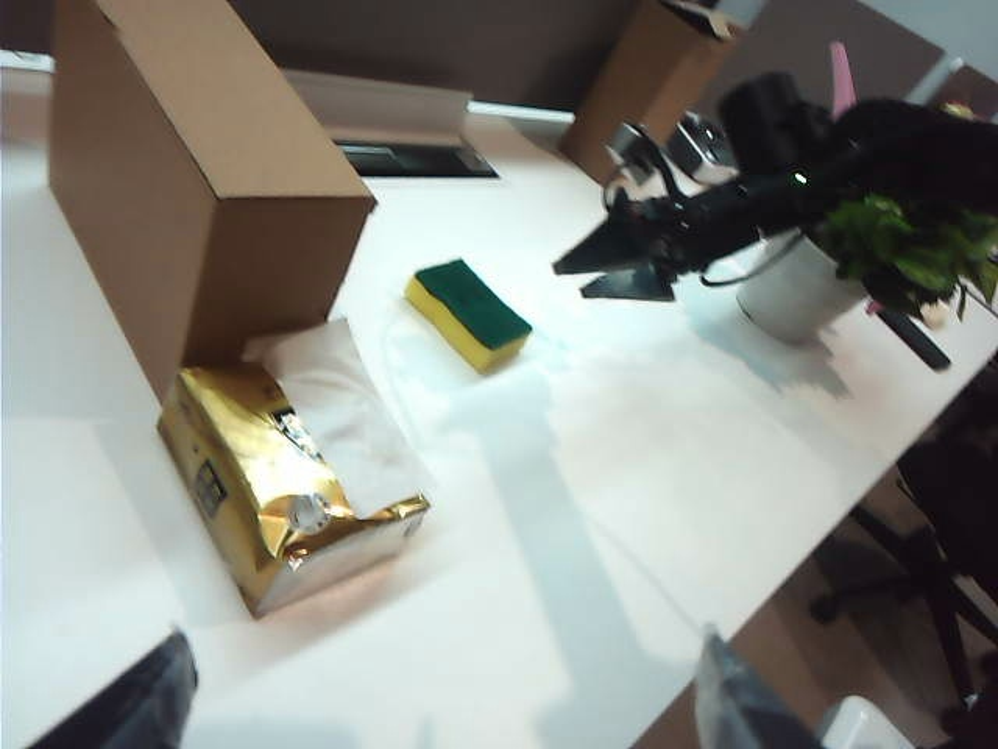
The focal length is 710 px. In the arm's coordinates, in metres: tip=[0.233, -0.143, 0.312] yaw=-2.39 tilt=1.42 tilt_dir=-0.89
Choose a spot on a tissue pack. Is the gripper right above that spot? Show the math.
Tissue pack: pixel (289, 534)
Spot straight below the gripper: below the picture
Gap right in the picture ≈ -0.019 m
Gap up in the picture ≈ 0.183 m
Picture right, in the arm's axes = (cos(yaw), sin(yaw)) = (cos(-2.39), sin(-2.39)) = (-0.731, -0.683)
Picture up, in the arm's axes = (-sin(yaw), cos(yaw)) = (0.683, -0.731)
Move = gap right × picture right + gap up × picture up = -0.019 × (-0.731, -0.683) + 0.183 × (0.683, -0.731) = (0.139, -0.121) m
New position = tip + move = (0.233, -0.143) + (0.139, -0.121) = (0.372, -0.264) m
Length of the move = √(0.139² + (-0.121)²) = 0.184 m
Lined up (within 0.02 m)? 0.184 ≥ 0.02, so no
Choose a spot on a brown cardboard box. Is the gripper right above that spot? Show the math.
Brown cardboard box: pixel (215, 211)
Spot straight below the gripper: below the picture
Gap right in the picture ≈ -0.100 m
Gap up in the picture ≈ 0.265 m
Picture right, in the arm's axes = (cos(yaw), sin(yaw)) = (cos(-2.39), sin(-2.39)) = (-0.731, -0.683)
Picture up, in the arm's axes = (-sin(yaw), cos(yaw)) = (0.683, -0.731)
Move = gap right × picture right + gap up × picture up = -0.100 × (-0.731, -0.683) + 0.265 × (0.683, -0.731) = (0.254, -0.125) m
New position = tip + move = (0.233, -0.143) + (0.254, -0.125) = (0.487, -0.268) m
Length of the move = √(0.254² + (-0.125)²) = 0.283 m
Lined up (within 0.02 m)? 0.283 ≥ 0.02, so no
